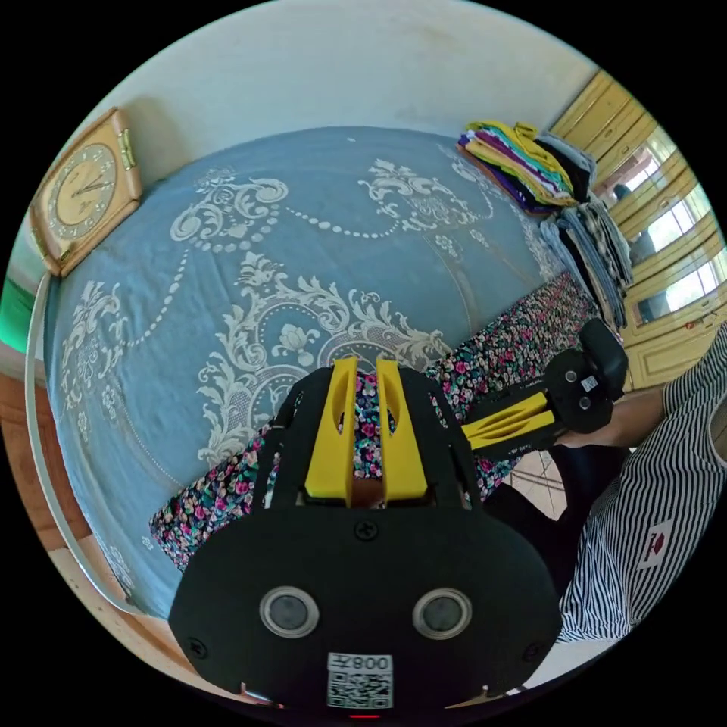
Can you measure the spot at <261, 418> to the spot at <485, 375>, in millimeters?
Roughly 299 mm.

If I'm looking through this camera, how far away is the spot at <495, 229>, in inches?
Roughly 15.6 in.

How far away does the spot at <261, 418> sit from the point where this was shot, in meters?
Roughly 0.225 m.

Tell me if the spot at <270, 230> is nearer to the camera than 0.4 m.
Yes.

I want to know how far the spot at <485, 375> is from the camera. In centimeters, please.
Roughly 27.6 cm.

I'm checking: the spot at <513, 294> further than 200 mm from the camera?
Yes.

